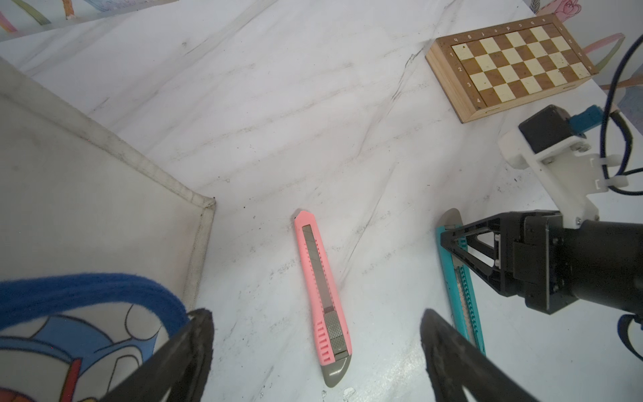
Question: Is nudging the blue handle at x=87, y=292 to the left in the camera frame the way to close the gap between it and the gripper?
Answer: no

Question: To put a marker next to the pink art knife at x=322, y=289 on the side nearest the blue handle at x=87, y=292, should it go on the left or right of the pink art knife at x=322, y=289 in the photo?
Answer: left

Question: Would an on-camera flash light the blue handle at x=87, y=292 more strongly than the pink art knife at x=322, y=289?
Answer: yes

